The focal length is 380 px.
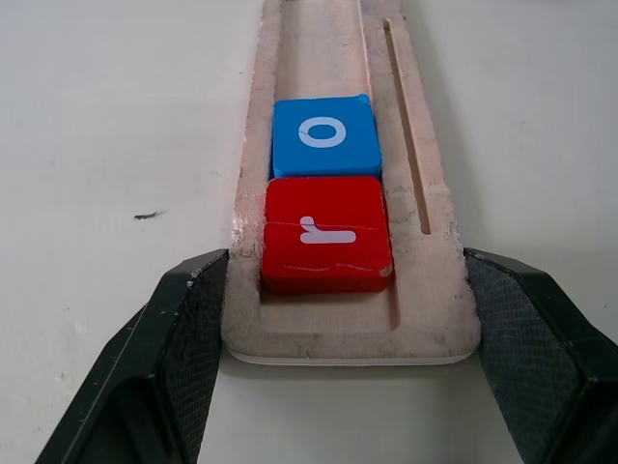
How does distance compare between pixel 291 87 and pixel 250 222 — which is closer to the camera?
pixel 250 222

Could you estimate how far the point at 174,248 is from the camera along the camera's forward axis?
11.0 centimetres

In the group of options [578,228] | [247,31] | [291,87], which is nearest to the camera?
[578,228]

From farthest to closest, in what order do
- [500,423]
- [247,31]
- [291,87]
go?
[247,31] → [291,87] → [500,423]

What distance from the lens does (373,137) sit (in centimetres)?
11.0

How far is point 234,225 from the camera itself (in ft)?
0.334

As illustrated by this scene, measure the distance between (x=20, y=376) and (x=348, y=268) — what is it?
0.084m

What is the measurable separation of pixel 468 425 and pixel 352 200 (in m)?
0.059

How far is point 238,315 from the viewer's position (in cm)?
8.9

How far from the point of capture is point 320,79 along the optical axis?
5.41 inches

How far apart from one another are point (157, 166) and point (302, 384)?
8.3 cm

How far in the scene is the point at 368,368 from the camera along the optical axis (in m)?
0.090

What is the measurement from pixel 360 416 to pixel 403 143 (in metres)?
0.076

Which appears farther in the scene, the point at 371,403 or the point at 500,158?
the point at 500,158

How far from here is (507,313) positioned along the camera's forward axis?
78 millimetres

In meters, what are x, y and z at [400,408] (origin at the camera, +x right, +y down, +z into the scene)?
(0.021, 0.040, 0.087)

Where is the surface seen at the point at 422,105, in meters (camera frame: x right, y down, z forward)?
(0.037, -0.041, 0.123)

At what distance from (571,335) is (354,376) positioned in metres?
0.046

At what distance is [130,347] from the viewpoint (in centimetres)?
6.2

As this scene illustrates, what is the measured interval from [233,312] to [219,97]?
0.088 m

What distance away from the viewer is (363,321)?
89 mm

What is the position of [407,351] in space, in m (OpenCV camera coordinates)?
(0.022, 0.026, 0.084)

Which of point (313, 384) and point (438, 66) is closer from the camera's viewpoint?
point (313, 384)
